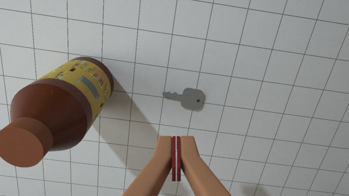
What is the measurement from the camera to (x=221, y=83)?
0.268 metres

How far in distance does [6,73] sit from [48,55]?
0.054m

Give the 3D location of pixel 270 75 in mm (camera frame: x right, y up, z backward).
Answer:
(106, 24, -265)

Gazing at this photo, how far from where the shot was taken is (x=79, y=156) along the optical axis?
306 millimetres

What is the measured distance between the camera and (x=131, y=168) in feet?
1.026

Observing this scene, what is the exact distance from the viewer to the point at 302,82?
0.268m

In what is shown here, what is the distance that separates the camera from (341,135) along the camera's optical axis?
29.4 centimetres

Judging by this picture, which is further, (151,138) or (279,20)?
(151,138)

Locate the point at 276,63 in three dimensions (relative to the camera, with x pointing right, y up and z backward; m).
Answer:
(0.110, 0.037, -0.260)

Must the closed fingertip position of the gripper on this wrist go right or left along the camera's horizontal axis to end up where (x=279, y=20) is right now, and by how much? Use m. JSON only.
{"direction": "right", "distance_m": 0.105}

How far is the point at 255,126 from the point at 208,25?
0.133 metres

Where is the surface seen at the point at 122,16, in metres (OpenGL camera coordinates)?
(-0.052, 0.082, -0.241)

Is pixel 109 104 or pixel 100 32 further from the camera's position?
pixel 109 104

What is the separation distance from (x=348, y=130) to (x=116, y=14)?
30.2cm

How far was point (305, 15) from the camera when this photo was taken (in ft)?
0.790

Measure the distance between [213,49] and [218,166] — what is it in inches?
6.02

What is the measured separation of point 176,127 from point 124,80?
0.271ft

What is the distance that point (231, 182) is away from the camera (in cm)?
32.2

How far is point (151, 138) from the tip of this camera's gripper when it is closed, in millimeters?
138

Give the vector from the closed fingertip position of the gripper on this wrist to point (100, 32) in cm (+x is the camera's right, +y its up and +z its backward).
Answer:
(-7.8, 9.8, -8.5)

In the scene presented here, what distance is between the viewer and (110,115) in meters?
0.284

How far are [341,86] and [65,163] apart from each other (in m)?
0.345

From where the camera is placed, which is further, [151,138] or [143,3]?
[151,138]

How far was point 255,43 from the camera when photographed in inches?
9.90
